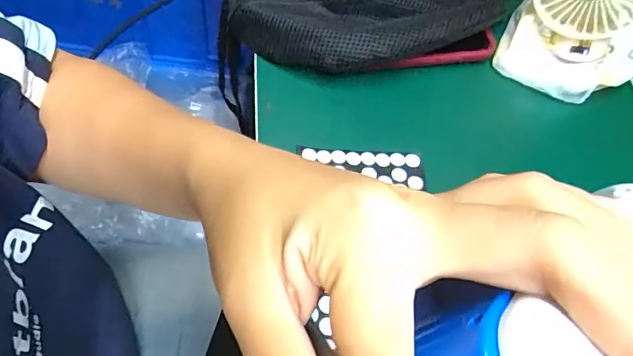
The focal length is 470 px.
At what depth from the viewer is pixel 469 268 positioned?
0.111 m

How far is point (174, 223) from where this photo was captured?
72.7 cm

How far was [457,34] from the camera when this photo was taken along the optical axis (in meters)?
0.423

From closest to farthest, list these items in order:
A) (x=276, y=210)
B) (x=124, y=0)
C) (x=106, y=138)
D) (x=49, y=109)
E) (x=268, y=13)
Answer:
(x=276, y=210) → (x=106, y=138) → (x=49, y=109) → (x=268, y=13) → (x=124, y=0)

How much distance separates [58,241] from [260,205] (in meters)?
0.250

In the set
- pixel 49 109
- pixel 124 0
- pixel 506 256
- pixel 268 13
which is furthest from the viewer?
pixel 124 0

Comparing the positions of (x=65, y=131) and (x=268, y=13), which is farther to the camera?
(x=268, y=13)

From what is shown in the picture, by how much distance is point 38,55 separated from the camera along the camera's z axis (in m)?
0.257

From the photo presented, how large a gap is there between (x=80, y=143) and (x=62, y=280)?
134 millimetres

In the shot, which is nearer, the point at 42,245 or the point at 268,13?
the point at 42,245

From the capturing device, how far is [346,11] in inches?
16.95

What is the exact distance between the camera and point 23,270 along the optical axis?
28.6cm

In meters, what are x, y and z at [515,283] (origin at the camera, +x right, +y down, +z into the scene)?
(0.043, 0.023, 0.108)

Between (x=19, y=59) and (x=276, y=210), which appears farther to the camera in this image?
(x=19, y=59)

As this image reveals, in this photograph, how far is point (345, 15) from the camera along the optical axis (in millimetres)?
434

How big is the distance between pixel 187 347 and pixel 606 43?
1.616ft

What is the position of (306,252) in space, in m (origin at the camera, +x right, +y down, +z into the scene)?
(-0.003, 0.019, 0.119)

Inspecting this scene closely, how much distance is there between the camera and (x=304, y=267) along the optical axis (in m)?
0.120

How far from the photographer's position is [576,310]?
0.097 m

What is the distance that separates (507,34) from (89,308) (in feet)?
1.466

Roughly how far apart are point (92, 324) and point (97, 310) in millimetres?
12

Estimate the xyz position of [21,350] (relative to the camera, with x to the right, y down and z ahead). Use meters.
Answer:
(-0.171, 0.099, 0.260)

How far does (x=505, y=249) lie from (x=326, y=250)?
0.040 metres
